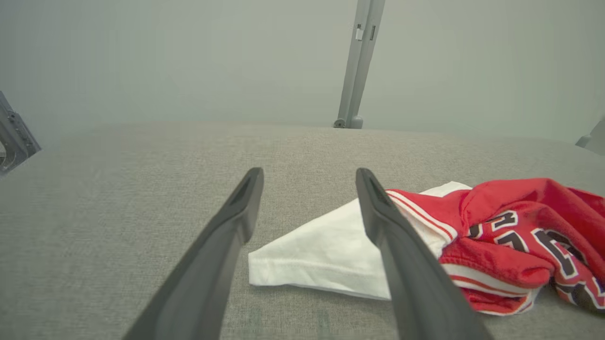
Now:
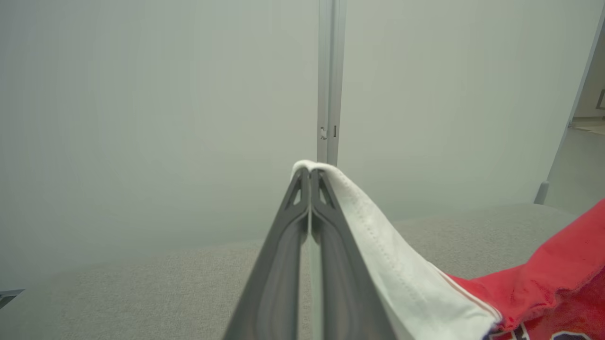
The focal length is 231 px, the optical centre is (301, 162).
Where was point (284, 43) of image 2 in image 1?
out of view
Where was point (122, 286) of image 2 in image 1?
[150, 133]
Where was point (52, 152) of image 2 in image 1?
[77, 13]
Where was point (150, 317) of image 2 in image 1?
[175, 155]
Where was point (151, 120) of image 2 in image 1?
out of view
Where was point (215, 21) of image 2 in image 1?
out of view
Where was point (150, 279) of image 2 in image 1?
[175, 131]
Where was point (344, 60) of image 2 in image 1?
out of view
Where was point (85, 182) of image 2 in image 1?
[111, 51]
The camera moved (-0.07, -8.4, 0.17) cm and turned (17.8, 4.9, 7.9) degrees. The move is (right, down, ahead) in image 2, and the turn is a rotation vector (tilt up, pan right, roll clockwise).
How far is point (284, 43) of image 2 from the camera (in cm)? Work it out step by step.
Same point in image 1: out of view, so can't triangulate
Depth ≈ 56.8 cm
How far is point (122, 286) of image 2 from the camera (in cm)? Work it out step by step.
Same point in image 1: (150, 133)
Lens distortion: too large to triangulate
Depth ≈ 32.3 cm
